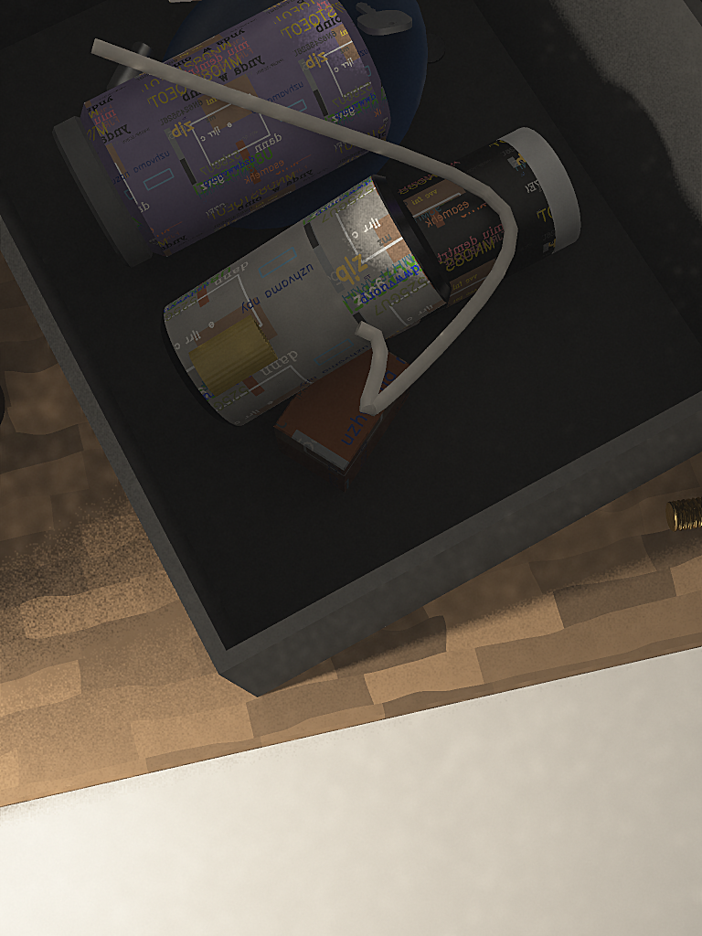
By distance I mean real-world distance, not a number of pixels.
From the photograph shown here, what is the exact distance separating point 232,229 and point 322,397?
5.20 inches

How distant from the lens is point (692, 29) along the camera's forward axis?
480mm

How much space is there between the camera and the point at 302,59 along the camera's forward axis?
527 mm

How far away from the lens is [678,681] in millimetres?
1262

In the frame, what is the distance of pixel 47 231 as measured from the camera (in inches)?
24.92

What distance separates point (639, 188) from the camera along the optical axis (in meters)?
0.59

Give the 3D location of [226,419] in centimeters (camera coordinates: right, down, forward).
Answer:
(-5.7, -2.2, 52.7)

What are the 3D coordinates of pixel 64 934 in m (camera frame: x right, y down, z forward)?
(-0.299, 0.487, 1.201)

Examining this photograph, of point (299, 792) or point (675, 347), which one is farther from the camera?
point (299, 792)

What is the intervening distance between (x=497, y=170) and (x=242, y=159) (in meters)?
0.13

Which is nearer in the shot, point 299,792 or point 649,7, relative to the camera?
point 649,7

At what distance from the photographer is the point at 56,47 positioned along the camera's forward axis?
66.1cm

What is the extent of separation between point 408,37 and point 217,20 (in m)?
0.12

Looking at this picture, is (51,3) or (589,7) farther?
(51,3)

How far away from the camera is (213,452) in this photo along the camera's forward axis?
1.976 feet

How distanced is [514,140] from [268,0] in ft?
0.55

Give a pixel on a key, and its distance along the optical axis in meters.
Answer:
(382, 20), 0.584 meters

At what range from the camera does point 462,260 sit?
22.36 inches
